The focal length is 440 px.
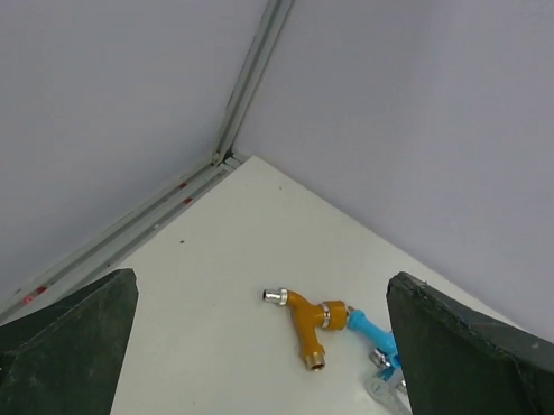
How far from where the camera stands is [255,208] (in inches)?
27.49

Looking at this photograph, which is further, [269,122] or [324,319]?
[269,122]

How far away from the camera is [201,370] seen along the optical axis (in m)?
0.450

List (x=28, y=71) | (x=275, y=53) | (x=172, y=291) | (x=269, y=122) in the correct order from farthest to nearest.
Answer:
(x=269, y=122)
(x=275, y=53)
(x=172, y=291)
(x=28, y=71)

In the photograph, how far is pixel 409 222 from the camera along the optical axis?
764mm

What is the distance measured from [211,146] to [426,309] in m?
0.719

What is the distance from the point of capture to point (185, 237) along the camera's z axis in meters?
0.586

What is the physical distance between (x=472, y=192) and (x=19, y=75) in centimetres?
63.1

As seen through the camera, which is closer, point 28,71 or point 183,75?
point 28,71

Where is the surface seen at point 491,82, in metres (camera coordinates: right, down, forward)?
(0.296, -0.172, 0.622)

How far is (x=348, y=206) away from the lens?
797 millimetres

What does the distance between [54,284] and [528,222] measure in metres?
0.678

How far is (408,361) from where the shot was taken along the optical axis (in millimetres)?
129

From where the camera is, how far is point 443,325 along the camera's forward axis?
0.344 feet

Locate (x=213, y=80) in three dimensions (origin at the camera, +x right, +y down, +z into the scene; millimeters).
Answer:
(-94, -187, 650)

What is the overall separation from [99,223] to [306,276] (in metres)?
0.295

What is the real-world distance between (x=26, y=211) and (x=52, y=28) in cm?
18.3

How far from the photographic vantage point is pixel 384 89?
0.683 m

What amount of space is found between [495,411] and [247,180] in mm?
677

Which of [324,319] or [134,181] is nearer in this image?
[324,319]

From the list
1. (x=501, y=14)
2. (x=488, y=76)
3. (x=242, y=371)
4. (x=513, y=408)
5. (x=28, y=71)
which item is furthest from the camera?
(x=488, y=76)

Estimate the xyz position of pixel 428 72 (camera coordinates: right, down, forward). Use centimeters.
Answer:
(21.8, -19.4, 64.8)

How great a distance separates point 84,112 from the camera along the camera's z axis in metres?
0.420
